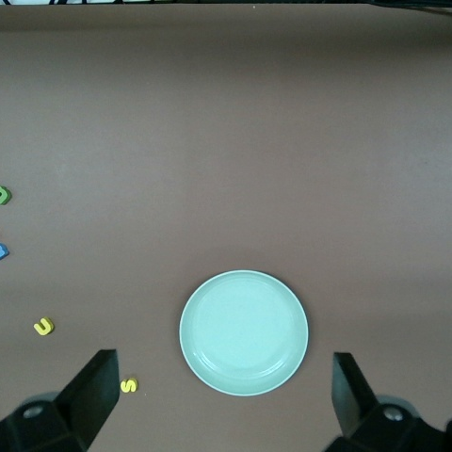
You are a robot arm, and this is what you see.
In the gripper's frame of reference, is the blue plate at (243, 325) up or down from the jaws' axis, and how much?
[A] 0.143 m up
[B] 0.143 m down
B
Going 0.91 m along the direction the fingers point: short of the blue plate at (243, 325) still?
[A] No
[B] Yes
A
